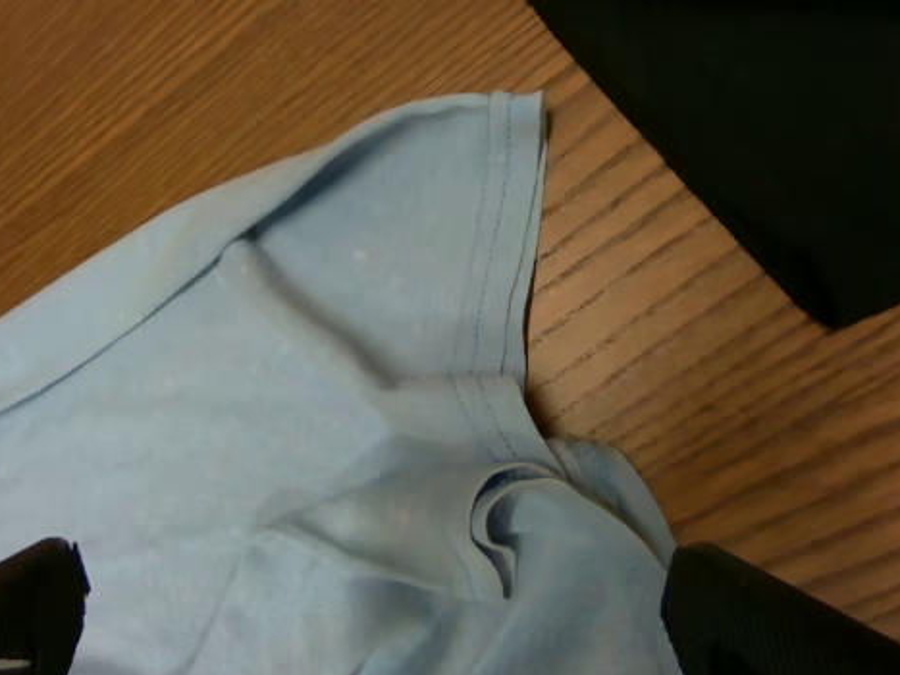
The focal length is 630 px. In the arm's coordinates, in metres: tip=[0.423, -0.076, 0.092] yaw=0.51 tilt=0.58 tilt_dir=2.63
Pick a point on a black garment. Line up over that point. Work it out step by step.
Black garment: at (810, 107)
Where the gripper would land: (472, 486)
Error right in the image ~ 0.088 m
Error up in the image ~ 0.102 m
Image right, in the arm's axes = (cos(yaw), sin(yaw)) = (cos(0.51), sin(0.51)) = (0.873, 0.488)
Image up, in the arm's axes = (-sin(yaw), cos(yaw)) = (-0.488, 0.873)
Move = error right * image right + error up * image up = 0.088 * (0.873, 0.488) + 0.102 * (-0.488, 0.873) = (0.027, 0.132) m
Goal = tip + move = (0.423, -0.076) + (0.027, 0.132) = (0.450, 0.056) m
Distance to move = sqrt(0.027**2 + 0.132**2) = 0.135 m
Lined up already (within 0.02 m)? 0.135 >= 0.02, so no
